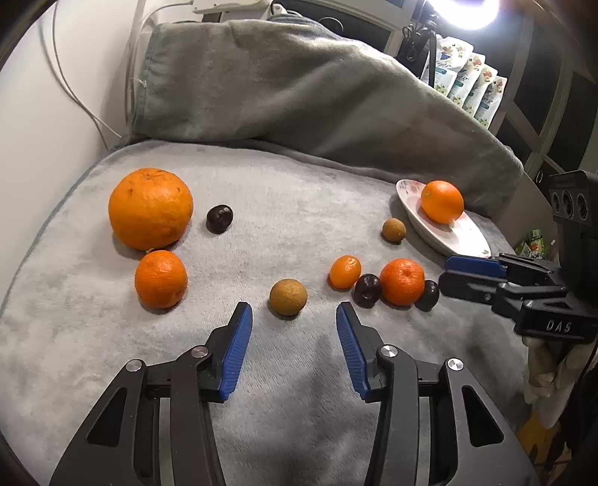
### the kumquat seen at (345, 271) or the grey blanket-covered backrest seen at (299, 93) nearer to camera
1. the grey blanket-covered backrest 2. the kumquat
2.

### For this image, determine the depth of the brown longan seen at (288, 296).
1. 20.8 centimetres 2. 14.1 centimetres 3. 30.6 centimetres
2.

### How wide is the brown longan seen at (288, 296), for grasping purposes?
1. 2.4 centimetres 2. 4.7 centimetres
1.

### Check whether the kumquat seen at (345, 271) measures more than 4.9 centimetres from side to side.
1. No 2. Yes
1.

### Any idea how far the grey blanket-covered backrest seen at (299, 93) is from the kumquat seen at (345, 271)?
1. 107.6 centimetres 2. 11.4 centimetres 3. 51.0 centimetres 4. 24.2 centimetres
4.

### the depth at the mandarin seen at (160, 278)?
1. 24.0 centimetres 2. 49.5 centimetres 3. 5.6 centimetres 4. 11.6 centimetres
4.

